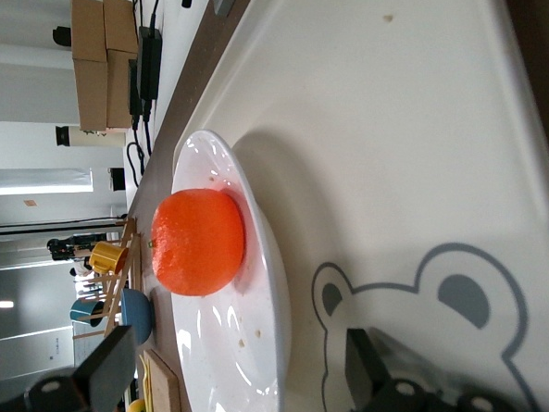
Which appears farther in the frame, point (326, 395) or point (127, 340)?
point (326, 395)

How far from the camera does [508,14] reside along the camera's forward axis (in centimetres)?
9.2

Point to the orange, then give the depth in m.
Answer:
(198, 242), 0.216 m

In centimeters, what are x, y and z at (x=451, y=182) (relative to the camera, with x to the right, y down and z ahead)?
(5.3, -0.7, 10.8)

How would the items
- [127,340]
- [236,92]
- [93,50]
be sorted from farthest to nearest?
1. [93,50]
2. [236,92]
3. [127,340]

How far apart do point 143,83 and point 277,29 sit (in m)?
0.469

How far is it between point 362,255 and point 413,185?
0.126ft

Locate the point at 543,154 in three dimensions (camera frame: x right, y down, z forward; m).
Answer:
(0.062, -0.012, 0.082)

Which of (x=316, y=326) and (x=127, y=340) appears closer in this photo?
(x=127, y=340)

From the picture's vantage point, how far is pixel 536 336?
0.293ft

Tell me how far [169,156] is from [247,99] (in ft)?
0.960

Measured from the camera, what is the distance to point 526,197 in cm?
8.9

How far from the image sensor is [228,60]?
0.835 feet

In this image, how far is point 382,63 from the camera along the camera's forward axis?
0.427ft

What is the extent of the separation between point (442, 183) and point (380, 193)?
1.08 inches

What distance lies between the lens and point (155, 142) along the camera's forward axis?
0.611 metres

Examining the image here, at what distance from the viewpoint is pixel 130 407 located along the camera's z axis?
0.823 m

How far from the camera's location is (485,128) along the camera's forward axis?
0.321ft
